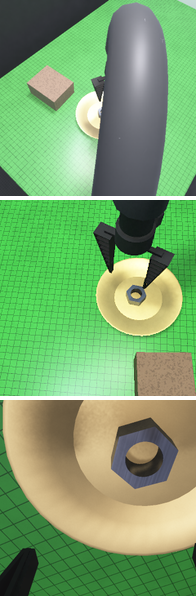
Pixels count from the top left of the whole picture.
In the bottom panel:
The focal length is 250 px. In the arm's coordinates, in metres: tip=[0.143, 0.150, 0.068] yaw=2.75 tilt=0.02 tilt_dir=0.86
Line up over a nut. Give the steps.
Nut: at (149, 468)
Spot straight below the gripper: (114, 464)
Gap right in the image ≈ 0.024 m
Gap up in the image ≈ 0.001 m
Image right, in the arm's axes = (cos(yaw), sin(yaw)) = (cos(2.75), sin(2.75)) = (-0.924, 0.382)
Image up, in the arm's axes = (-sin(yaw), cos(yaw)) = (-0.382, -0.924)
Move = gap right * image right + gap up * image up = 0.024 * (-0.924, 0.382) + 0.001 * (-0.382, -0.924) = (-0.023, 0.008) m
New position = tip + move = (0.143, 0.150) + (-0.023, 0.008) = (0.120, 0.158) m
Distance to move = sqrt((-0.023)^2 + 0.008^2) = 0.024 m
Already lined up (within 0.02 m)? 0.024 >= 0.02, so no
